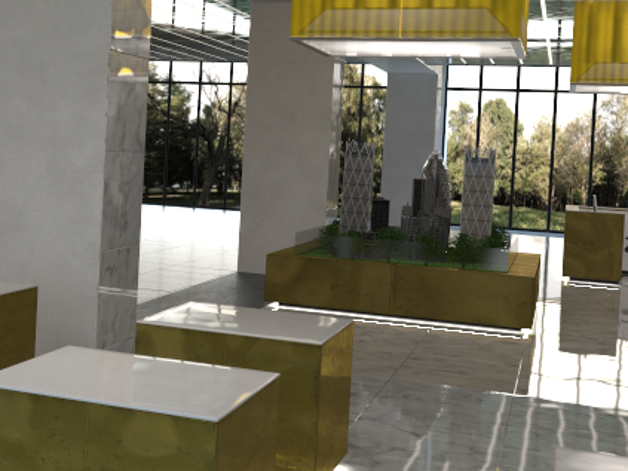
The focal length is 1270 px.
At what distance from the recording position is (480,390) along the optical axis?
1522cm

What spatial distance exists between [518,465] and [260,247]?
598 inches

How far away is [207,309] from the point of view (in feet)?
34.5

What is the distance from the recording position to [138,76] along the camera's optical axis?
1361 cm

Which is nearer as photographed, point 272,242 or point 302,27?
point 302,27

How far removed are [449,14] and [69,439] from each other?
47.3 ft

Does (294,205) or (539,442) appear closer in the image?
(539,442)

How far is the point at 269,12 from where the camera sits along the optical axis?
2627 centimetres

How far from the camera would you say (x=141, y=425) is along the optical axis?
642 centimetres

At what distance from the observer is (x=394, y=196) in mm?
48631

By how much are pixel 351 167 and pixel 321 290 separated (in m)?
2.99

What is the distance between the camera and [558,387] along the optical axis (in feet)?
52.4

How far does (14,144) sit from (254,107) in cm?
1382

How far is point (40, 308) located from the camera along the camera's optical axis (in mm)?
12855

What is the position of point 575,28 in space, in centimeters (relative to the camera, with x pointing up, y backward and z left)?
(440, -3035, -516)

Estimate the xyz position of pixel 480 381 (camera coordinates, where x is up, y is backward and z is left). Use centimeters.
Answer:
(-159, -1582, -168)

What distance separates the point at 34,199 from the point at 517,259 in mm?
12481

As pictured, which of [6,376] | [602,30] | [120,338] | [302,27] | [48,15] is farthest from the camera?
[602,30]

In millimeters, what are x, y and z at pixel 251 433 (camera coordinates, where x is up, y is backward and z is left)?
(-1052, -7170, 333)

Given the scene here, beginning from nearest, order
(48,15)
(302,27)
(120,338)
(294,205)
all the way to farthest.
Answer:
(48,15)
(120,338)
(302,27)
(294,205)

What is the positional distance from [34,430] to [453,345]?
1248 centimetres

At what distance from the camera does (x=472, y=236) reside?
22753 millimetres

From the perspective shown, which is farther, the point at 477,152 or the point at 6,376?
the point at 477,152
